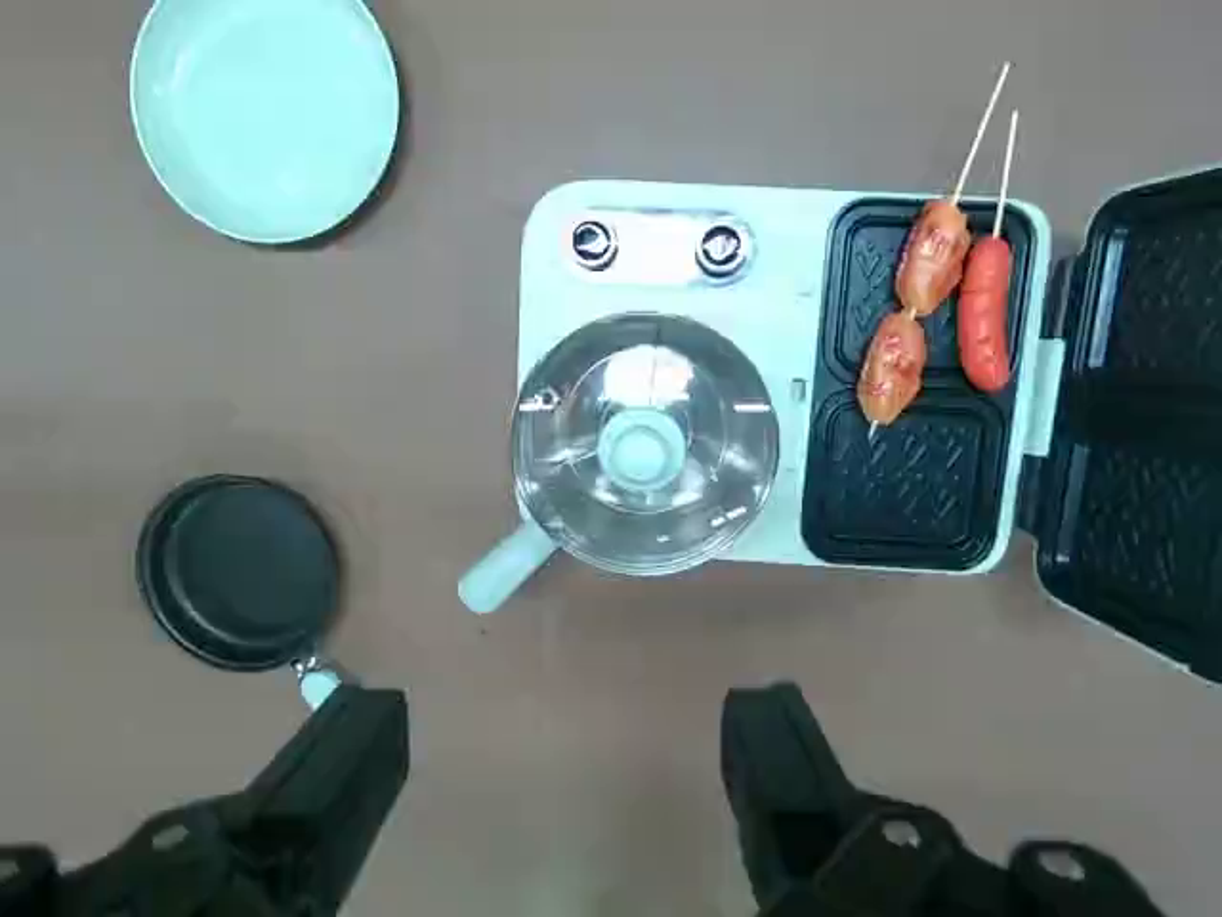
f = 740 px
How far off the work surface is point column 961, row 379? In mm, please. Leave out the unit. 50
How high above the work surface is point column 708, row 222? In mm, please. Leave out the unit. 53
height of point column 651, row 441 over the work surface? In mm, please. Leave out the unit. 174
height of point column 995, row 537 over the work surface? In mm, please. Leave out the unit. 46
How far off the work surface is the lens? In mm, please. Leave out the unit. 570
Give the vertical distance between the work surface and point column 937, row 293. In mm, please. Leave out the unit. 73
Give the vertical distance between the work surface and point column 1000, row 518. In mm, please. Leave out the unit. 47
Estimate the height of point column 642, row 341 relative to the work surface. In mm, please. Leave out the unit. 134
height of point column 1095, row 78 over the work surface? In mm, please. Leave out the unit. 0
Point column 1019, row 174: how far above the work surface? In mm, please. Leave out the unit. 0
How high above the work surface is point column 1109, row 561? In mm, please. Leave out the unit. 125
